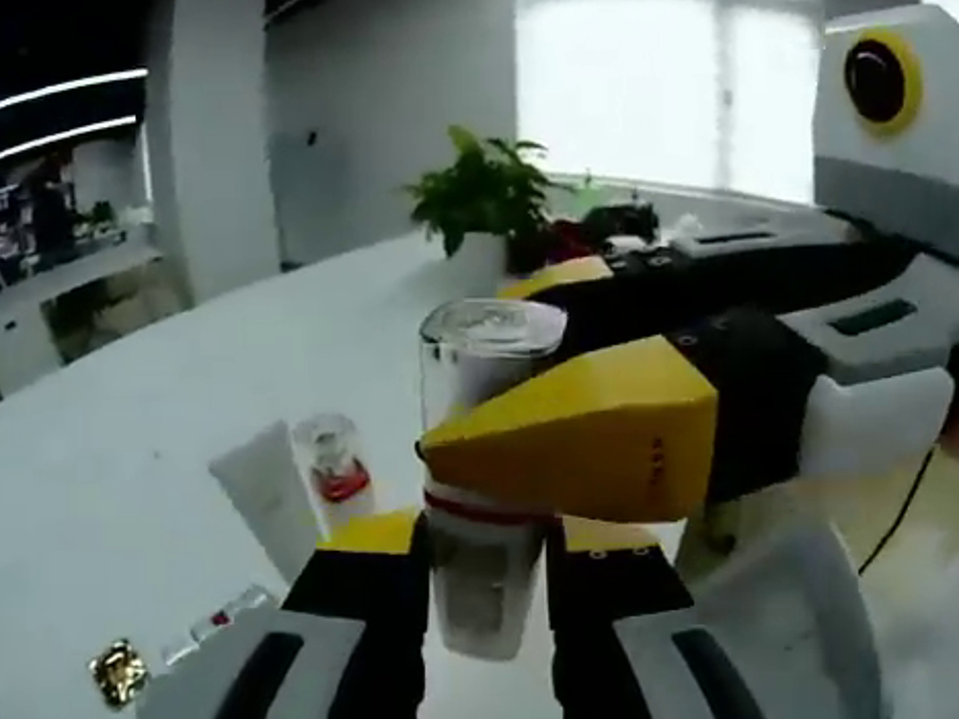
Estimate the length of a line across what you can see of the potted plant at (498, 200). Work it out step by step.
Actual size ≈ 33.4 cm
Endpoints: (415, 182), (545, 210)
Apparent size = √((545 - 415)² + (210 - 182)²) = 133 px
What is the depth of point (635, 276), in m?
0.100
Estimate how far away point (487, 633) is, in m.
0.102
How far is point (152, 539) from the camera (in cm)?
33.5
